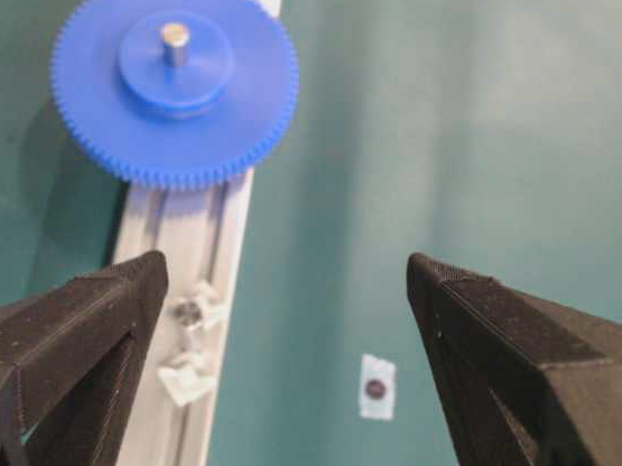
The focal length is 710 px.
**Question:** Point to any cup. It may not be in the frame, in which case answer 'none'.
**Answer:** none

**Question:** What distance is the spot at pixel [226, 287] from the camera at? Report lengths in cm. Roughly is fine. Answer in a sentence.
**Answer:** The depth is 34 cm.

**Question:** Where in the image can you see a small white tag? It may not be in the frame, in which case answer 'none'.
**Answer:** [378, 388]

